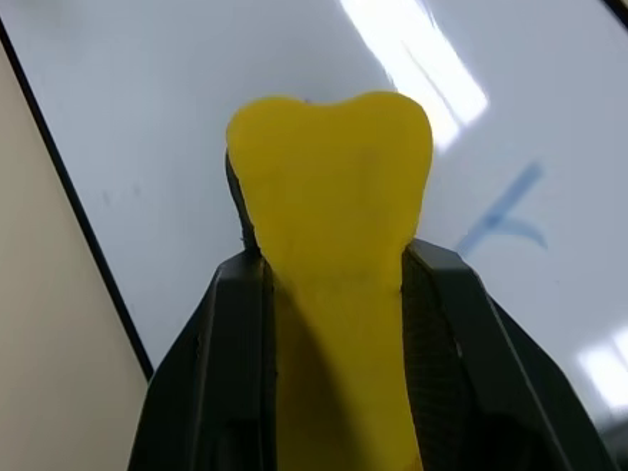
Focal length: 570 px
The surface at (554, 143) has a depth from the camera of 184mm.
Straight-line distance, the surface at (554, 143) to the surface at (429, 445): 134mm.
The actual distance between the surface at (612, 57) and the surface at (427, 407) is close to 148mm.
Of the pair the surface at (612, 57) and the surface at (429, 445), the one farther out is the surface at (612, 57).
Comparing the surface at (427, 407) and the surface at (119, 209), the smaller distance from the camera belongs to the surface at (427, 407).
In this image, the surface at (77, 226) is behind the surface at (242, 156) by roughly 133mm.
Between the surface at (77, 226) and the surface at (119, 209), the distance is 22mm.
